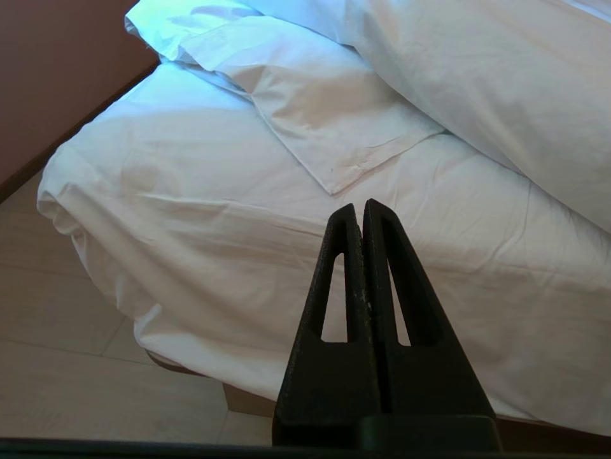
Q: camera to the point at (428, 223) distance pls
Use millimetres. Reply in plain English.
A: Roughly 417 mm from the viewpoint.
Q: Quick one: depth of the point at (121, 65), in millimetres? Reply in plain English.
A: It's 1798 mm away.
Q: Distance between the point at (524, 387) and the point at (154, 101) please
Use millimetres. Reply in plain English.
A: roughly 585 mm
Q: distance from camera to the point at (524, 387), in millimetres? Reply in plain English.
A: 472 mm.
Q: Camera distance of the point at (578, 208), in millimetres? Reply in plain English.
A: 390 mm from the camera.
Q: Calculate the distance from the point at (589, 271) to the point at (121, 65). Use millimetres. Reply in plain English.
A: Estimated: 1904 mm.
Q: What is the distance between the point at (578, 208) and the point at (428, 223), measured point to point, in millimetres? Reply in plain English.
A: Roughly 144 mm.
Q: How far off is the point at (589, 271) from whoever took this picture, in millimetres? Reply in plain English.
A: Roughly 388 mm from the viewpoint.
